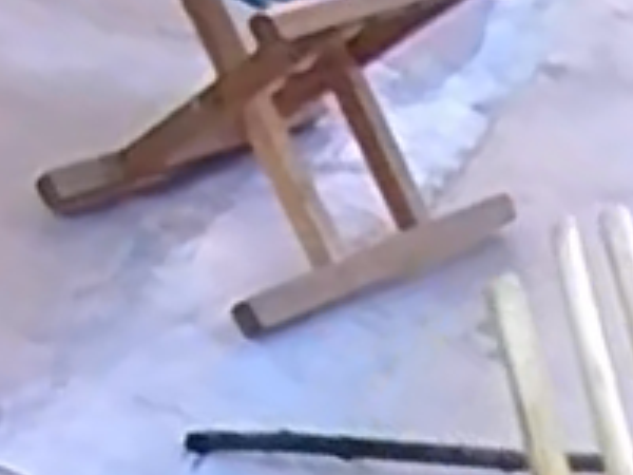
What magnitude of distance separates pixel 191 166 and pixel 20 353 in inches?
11.44

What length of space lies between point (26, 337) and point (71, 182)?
0.663ft

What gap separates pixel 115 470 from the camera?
123.0 centimetres

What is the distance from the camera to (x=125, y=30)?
169.4 centimetres

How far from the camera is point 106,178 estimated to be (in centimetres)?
150.3

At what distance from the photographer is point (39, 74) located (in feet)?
5.533

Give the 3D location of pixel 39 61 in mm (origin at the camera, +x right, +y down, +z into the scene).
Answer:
(-250, -160, 1696)

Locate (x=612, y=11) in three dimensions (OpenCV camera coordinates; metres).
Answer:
(0.314, -0.241, 1.918)

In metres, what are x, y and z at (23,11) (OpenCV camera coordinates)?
(-0.273, -0.212, 1.750)

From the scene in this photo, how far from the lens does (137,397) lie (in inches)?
50.82

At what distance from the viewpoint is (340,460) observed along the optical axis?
1.258 metres

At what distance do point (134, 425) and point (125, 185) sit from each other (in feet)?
0.967

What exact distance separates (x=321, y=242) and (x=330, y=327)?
0.083m

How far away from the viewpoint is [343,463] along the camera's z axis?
125.6 centimetres

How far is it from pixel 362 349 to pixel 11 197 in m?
0.338

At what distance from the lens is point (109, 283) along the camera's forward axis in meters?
1.386

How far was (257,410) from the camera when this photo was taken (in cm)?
129.0
